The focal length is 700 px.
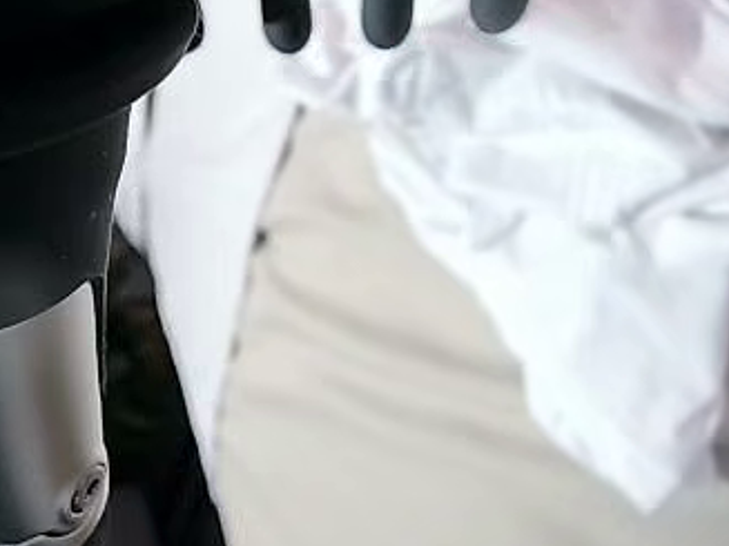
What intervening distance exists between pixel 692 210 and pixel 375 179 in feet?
0.751

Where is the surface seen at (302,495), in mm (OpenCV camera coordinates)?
(-56, 195, 631)

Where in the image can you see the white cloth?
(609, 143)

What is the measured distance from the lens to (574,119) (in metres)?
0.274

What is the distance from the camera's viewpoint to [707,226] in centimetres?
27.1

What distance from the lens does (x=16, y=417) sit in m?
0.063

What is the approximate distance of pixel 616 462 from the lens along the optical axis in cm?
31.3

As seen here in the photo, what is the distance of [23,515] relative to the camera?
2.71 inches

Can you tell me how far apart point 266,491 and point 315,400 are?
18.0 cm

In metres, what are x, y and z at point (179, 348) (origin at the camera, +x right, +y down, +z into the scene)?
(-0.258, 0.107, 0.967)

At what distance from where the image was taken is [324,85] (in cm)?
31.3

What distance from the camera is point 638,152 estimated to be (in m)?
0.262

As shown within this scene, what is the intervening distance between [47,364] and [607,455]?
0.956ft

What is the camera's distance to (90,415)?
70 millimetres

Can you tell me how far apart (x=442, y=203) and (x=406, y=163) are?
0.030 m

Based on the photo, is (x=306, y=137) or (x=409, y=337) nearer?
(x=409, y=337)

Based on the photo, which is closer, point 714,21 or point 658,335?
point 714,21

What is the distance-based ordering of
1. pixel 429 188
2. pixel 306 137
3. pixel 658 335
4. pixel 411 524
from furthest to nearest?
pixel 306 137
pixel 411 524
pixel 429 188
pixel 658 335
